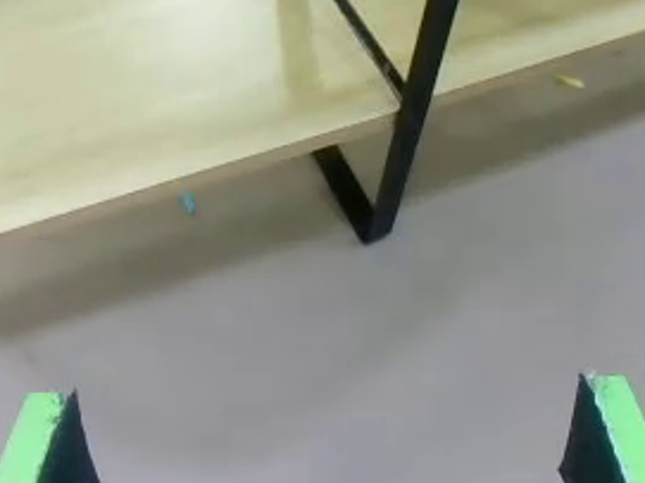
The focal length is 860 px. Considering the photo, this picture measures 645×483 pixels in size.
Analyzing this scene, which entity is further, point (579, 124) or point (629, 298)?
point (579, 124)

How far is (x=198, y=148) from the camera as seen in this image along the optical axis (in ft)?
1.602

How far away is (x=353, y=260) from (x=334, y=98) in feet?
0.539

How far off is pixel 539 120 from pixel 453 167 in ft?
0.329

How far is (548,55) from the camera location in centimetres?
55.3

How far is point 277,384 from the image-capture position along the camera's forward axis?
1.944ft

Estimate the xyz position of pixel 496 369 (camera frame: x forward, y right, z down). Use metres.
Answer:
(0.614, 0.125, 0.094)

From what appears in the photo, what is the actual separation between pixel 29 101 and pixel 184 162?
0.349ft

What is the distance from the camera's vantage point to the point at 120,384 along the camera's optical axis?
1.901 feet

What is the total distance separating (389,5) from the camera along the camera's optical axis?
22.15 inches

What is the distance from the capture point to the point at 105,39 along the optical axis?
1.726 ft

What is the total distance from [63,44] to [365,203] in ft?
0.845

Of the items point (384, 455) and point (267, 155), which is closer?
point (267, 155)

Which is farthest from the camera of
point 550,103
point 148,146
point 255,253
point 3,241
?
point 550,103

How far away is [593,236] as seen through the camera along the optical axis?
0.681 meters

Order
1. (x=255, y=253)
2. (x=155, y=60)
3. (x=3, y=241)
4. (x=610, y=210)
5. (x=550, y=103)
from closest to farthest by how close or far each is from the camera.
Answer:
(x=3, y=241), (x=155, y=60), (x=255, y=253), (x=610, y=210), (x=550, y=103)

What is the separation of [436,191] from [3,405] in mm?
367

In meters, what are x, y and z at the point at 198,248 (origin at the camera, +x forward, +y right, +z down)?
(0.638, -0.092, 0.006)

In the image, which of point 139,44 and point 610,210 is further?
point 610,210

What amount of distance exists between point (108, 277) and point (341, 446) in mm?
207

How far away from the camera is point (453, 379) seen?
1.994ft

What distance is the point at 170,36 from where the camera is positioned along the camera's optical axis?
532mm

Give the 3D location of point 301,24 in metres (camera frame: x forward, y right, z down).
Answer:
(0.549, -0.014, -0.140)
